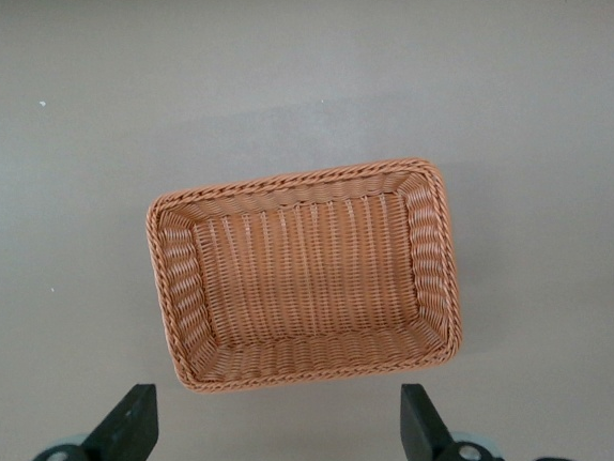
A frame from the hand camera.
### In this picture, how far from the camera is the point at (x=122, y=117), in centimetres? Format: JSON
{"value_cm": 52.5}

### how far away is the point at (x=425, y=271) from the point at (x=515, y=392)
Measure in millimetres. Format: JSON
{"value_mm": 216}

